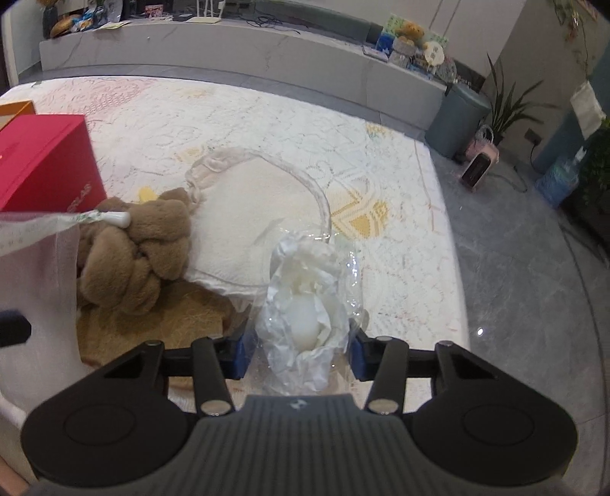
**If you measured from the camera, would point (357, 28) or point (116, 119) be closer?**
Point (116, 119)

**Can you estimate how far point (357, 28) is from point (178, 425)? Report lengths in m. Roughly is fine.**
1.90 meters

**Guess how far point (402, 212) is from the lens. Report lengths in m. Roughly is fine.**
0.34 meters

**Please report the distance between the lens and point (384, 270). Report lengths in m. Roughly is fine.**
0.28 meters

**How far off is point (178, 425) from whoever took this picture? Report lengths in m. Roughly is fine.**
0.05 meters

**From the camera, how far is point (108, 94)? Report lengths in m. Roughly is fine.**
0.38 meters

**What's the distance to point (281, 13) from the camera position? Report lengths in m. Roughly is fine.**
1.26 meters

